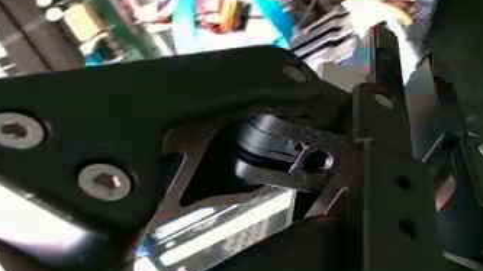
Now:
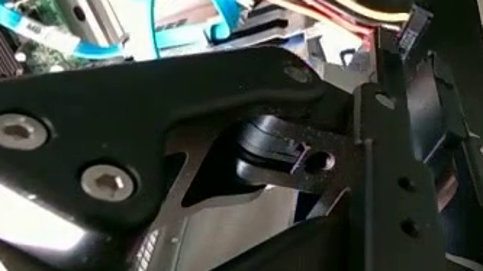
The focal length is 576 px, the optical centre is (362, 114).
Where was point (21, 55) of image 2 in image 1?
hidden
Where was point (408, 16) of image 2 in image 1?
out of view
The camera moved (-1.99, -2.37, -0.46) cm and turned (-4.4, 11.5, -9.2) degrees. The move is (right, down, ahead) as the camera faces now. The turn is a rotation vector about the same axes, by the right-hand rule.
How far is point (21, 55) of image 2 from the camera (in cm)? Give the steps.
In image 1: hidden, so can't triangulate
Depth by eye ≈ 31.5 cm
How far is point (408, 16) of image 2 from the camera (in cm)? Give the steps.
In image 1: out of view, so can't triangulate
Depth by eye ≈ 15.9 cm
